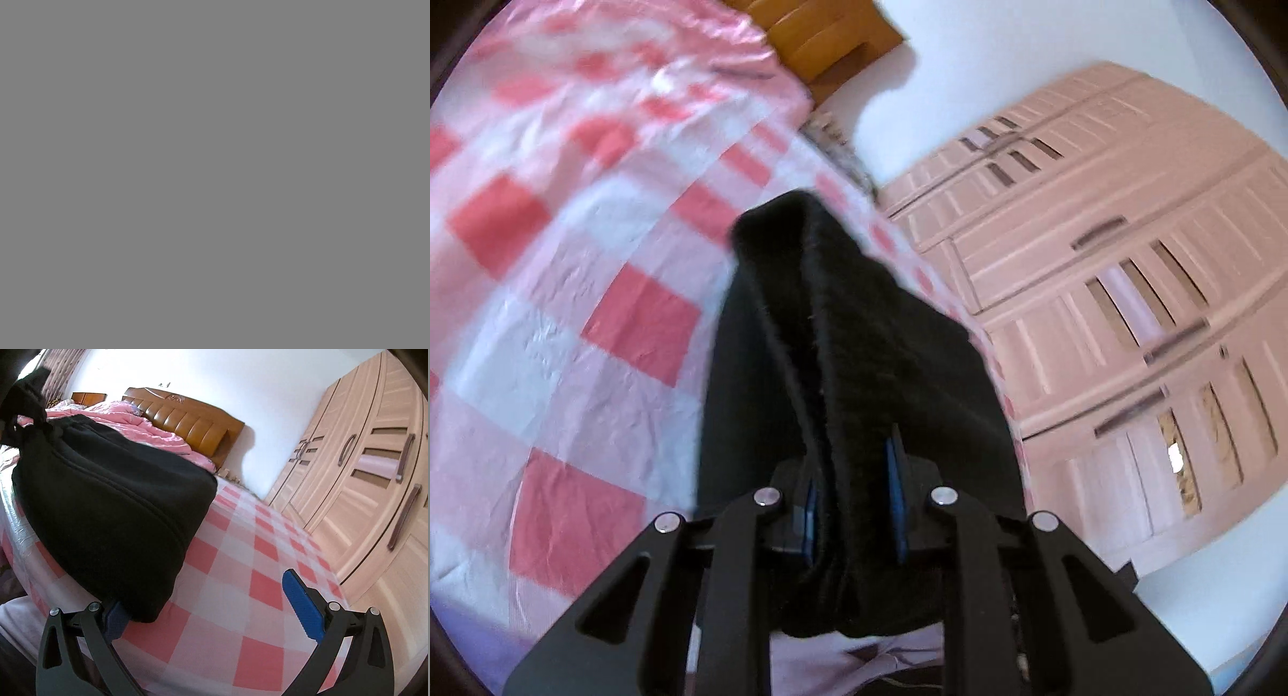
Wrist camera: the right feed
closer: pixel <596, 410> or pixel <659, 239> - Pixel <596, 410>.
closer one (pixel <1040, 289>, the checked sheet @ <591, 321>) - The checked sheet @ <591, 321>.
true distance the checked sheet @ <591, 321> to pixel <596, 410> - 4 cm.
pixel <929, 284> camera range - 56 cm.
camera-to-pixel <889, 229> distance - 53 cm.
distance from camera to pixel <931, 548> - 6 cm.
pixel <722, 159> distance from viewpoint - 24 cm.
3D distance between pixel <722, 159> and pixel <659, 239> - 14 cm.
